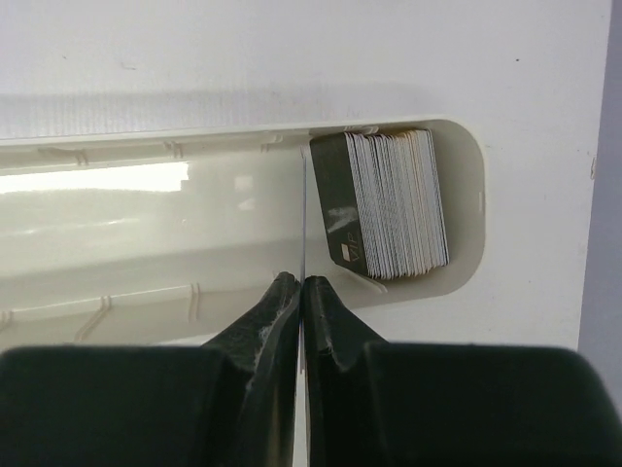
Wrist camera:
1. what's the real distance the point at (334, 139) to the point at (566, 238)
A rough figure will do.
About 254 mm apart.
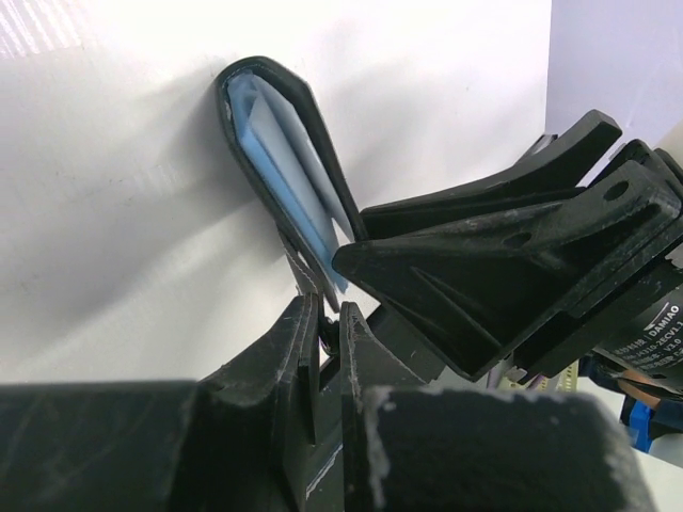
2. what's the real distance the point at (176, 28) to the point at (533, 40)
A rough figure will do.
About 466 mm apart.
